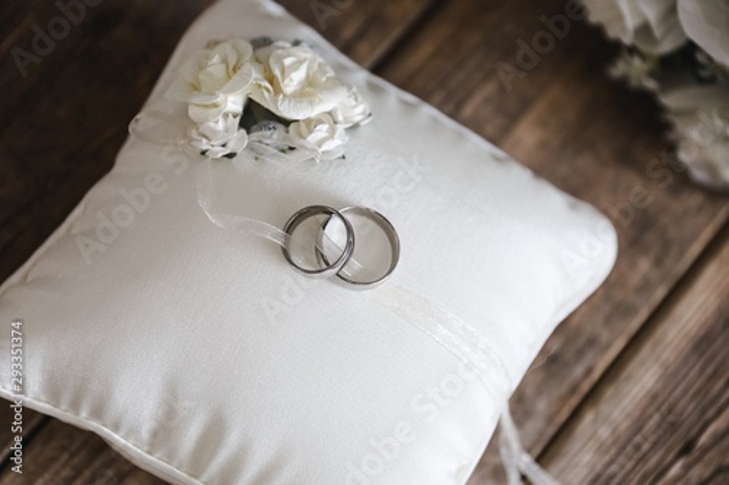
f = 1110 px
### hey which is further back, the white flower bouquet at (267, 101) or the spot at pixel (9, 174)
The spot at pixel (9, 174).

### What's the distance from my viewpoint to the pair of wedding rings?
29.2 cm.

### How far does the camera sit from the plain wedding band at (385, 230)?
30.1 cm.

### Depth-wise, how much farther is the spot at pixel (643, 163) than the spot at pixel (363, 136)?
6.4 cm.

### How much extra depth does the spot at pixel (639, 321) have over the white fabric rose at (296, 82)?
7.2 cm.

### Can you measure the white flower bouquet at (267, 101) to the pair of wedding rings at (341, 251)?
4.4 cm.

